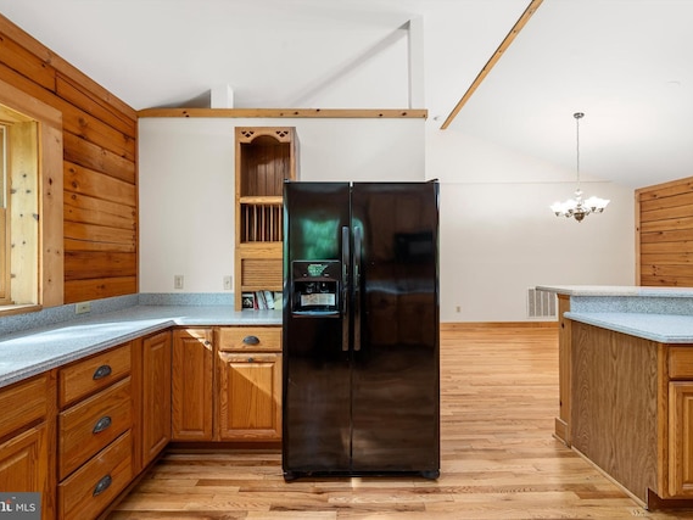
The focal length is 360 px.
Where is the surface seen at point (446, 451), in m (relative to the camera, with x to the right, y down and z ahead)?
(0.67, 1.28, 2.38)

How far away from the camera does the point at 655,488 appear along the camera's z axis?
69.2 inches

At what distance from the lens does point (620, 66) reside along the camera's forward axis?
3648 millimetres

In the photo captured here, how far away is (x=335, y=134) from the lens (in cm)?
291

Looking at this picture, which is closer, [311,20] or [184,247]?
[311,20]

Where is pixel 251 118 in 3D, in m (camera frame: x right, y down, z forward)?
(-0.77, -1.15, 2.90)

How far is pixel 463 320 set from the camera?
6.39 m

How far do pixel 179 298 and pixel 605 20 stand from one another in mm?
4393

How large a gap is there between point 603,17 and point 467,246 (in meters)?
3.81

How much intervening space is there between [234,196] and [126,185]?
2.88ft

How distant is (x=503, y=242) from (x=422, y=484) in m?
5.28

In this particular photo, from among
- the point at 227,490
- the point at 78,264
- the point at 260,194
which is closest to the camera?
the point at 227,490

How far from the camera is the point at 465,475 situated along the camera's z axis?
6.94ft

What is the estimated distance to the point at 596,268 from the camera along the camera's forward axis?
6446 mm

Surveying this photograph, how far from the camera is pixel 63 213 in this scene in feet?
7.21

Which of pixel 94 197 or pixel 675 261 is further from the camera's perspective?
pixel 675 261

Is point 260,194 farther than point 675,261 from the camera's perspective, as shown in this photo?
No

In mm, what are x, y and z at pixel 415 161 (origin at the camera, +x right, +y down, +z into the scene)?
(562, -800, 2890)

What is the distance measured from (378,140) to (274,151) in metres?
0.84

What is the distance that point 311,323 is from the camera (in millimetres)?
2029

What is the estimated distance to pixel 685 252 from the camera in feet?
18.2

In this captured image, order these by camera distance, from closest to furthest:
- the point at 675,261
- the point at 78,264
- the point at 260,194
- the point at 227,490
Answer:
the point at 227,490, the point at 78,264, the point at 260,194, the point at 675,261

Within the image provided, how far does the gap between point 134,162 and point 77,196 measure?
0.68 m
